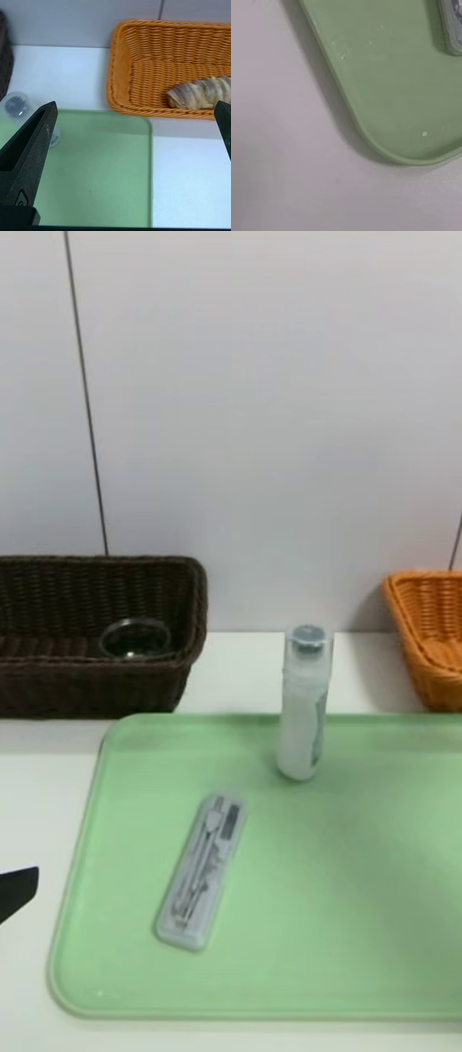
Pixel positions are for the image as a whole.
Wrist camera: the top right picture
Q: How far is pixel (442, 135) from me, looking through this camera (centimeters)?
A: 26.4 cm
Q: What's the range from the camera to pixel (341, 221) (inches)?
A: 9.7 in
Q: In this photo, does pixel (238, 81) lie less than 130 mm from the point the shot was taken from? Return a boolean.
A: false
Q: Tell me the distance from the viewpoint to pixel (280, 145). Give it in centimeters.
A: 25.0 cm
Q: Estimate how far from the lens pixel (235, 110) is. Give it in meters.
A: 0.250 m
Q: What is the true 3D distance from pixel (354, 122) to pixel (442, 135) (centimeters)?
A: 4.8 cm
